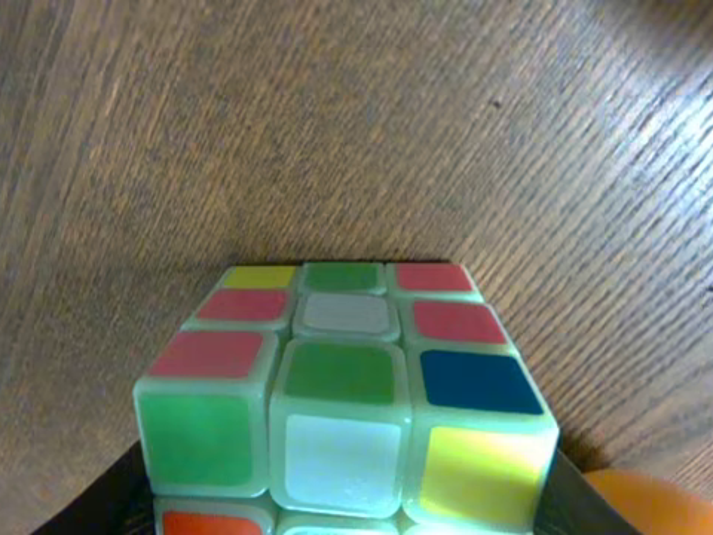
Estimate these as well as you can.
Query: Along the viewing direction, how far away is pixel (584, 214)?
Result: ~112 millimetres.
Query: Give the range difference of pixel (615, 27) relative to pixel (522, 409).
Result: ~33 millimetres.
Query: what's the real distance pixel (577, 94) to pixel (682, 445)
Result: ~96 millimetres.
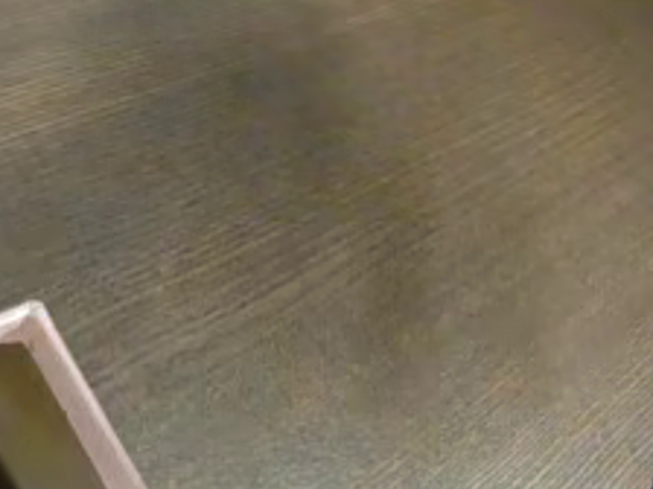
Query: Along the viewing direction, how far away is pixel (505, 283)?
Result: ~423 millimetres.
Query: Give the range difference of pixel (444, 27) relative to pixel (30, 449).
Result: ~272 millimetres.
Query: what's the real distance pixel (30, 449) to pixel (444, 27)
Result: ~342 millimetres.
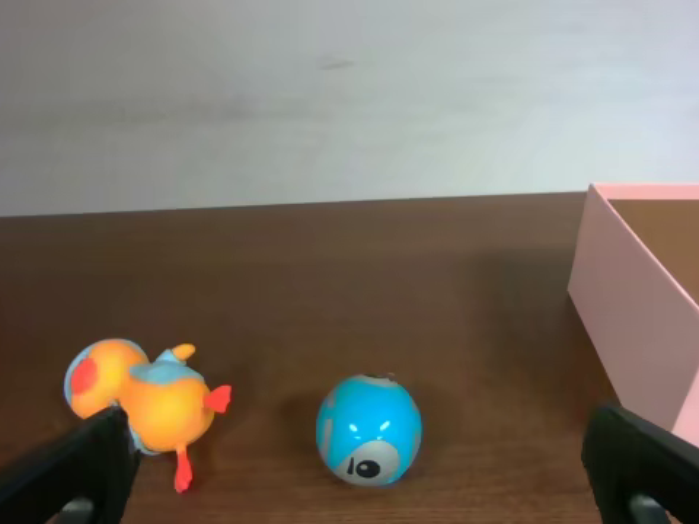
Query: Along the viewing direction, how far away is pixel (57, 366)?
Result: ~377 millimetres.
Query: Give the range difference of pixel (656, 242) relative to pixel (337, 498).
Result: ~126 millimetres.
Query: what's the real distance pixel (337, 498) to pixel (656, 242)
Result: ~330 millimetres.
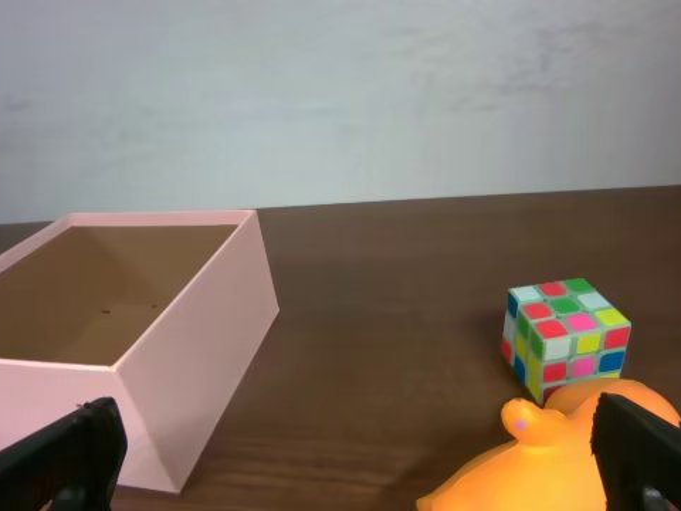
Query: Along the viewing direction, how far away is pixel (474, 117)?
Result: ~556 millimetres.
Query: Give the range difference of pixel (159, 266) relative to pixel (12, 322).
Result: ~79 millimetres.
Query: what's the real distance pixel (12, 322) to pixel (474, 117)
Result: ~515 millimetres.
